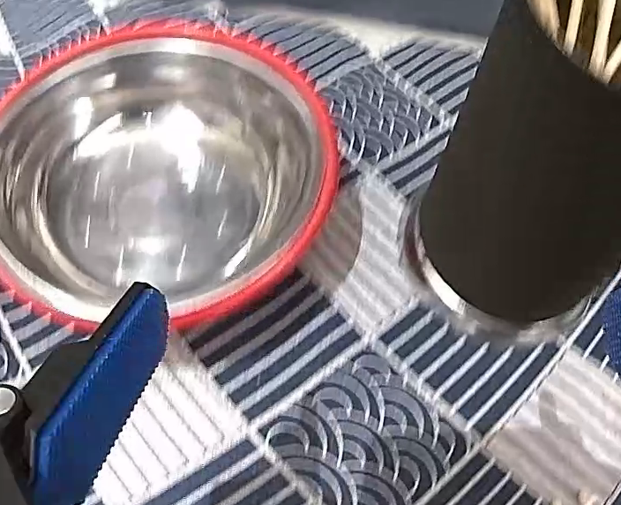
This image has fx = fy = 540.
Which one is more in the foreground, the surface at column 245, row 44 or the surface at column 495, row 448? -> the surface at column 495, row 448
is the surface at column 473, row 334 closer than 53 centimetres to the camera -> yep
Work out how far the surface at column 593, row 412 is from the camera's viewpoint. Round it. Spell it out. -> twenty-five centimetres
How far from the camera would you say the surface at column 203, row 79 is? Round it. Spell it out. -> twenty-eight centimetres
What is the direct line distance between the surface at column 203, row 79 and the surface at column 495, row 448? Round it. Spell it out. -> twenty-four centimetres
